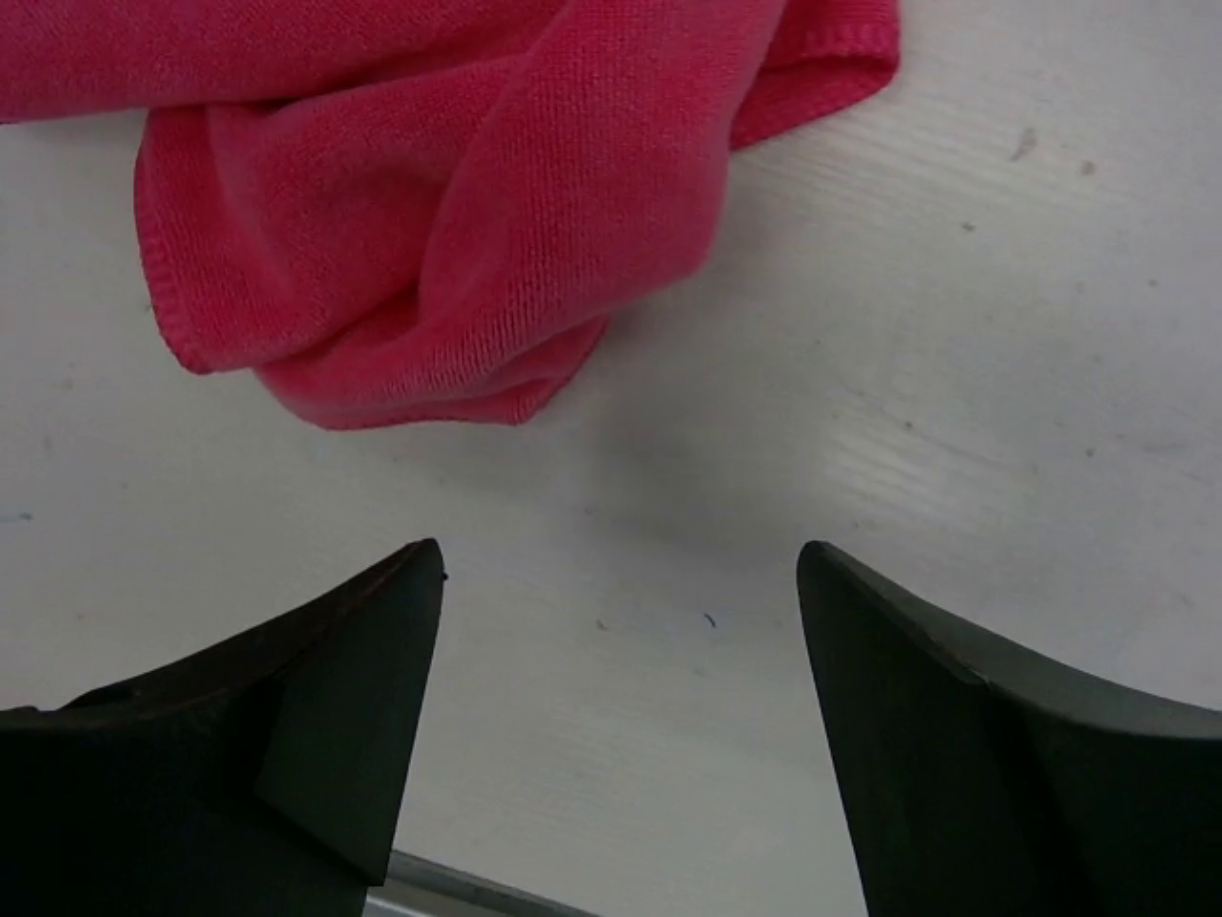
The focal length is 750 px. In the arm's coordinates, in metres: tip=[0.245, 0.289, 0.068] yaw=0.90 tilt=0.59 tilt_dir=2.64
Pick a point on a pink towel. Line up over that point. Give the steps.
Pink towel: pixel (405, 201)
Where the gripper would land: (644, 476)
Offset right in the image ≈ -0.045 m
Offset up in the image ≈ 0.069 m
Image right, in the arm's axes = (cos(yaw), sin(yaw)) = (cos(0.90), sin(0.90)) = (0.622, 0.783)
Image up, in the arm's axes = (-sin(yaw), cos(yaw)) = (-0.783, 0.622)
Move = offset right × image right + offset up × image up = -0.045 × (0.622, 0.783) + 0.069 × (-0.783, 0.622) = (-0.082, 0.008) m
New position = tip + move = (0.245, 0.289) + (-0.082, 0.008) = (0.163, 0.297) m
Distance to move = √((-0.082)² + 0.008²) = 0.082 m
Already lined up (within 0.02 m)? 0.082 ≥ 0.02, so no
